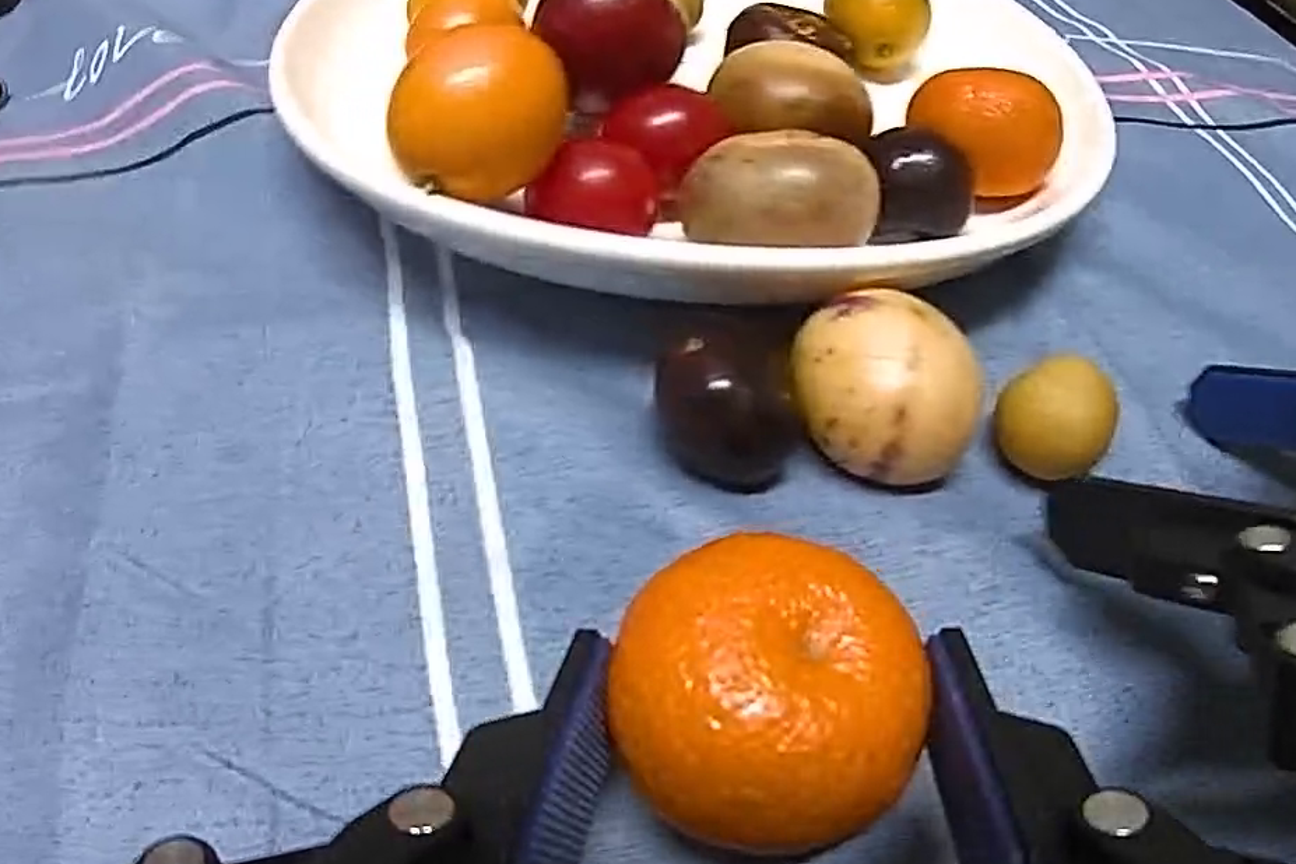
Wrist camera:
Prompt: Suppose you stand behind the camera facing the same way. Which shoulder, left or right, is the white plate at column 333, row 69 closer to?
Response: left

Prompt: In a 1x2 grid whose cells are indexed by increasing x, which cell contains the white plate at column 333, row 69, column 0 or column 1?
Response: column 0

